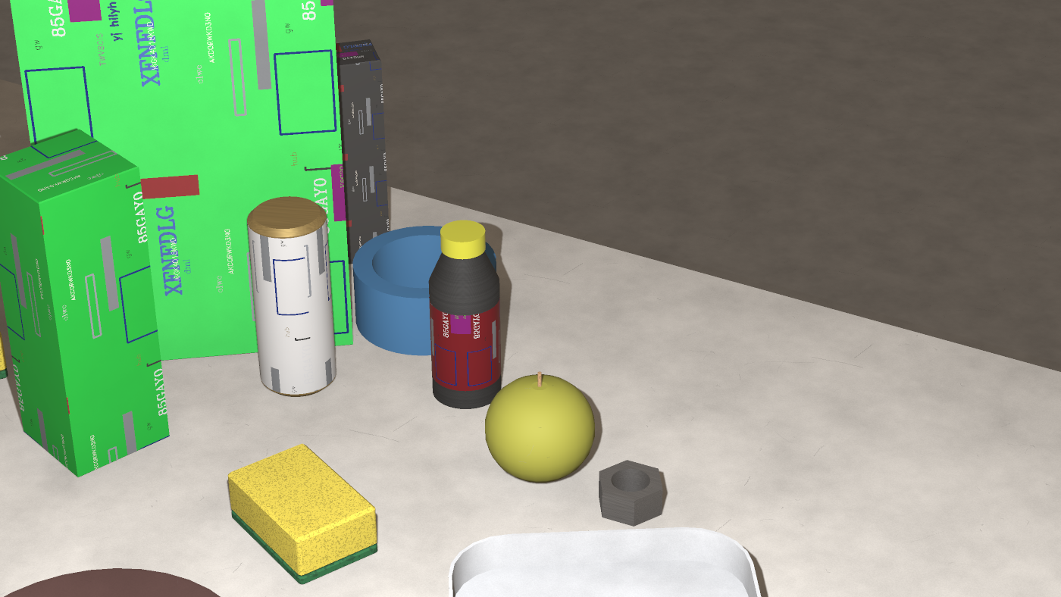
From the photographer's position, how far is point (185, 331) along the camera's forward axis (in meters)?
1.529

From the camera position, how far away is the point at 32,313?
4.527 ft

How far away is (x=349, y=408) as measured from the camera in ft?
4.876

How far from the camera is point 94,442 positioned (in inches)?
55.74

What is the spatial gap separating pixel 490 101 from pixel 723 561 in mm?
2363

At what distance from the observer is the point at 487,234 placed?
169.2cm

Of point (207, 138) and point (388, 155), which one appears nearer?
point (207, 138)

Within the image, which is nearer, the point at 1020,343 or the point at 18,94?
the point at 18,94

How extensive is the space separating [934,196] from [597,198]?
0.521 meters

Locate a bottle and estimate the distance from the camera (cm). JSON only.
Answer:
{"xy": [464, 319], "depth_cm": 144.7}

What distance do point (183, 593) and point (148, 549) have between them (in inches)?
2.86

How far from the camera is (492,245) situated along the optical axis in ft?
5.500

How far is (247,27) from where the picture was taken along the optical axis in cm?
141.7

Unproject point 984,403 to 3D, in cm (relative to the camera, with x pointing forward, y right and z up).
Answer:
(148.7, 31.3, -7.2)

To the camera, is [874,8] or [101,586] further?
[874,8]

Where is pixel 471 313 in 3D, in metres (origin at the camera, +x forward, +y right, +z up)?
(1.445, -0.040, -0.010)

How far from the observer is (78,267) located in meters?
1.351

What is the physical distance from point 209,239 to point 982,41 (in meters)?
2.575

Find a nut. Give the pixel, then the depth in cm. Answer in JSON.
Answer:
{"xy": [630, 492], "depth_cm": 136.7}
